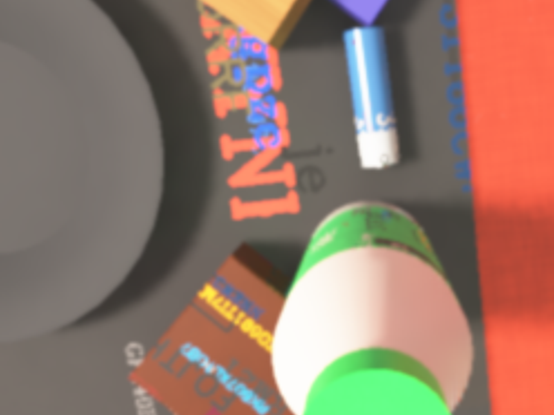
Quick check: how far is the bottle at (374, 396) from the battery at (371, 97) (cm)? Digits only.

15.7

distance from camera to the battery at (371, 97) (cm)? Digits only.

26.6

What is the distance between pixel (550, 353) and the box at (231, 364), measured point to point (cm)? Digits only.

13.3

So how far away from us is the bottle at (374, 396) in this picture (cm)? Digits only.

12.9

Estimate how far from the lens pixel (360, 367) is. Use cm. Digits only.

13.1

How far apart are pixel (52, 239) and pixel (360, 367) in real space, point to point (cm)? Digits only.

19.7

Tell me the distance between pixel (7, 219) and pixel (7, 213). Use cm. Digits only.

0.3

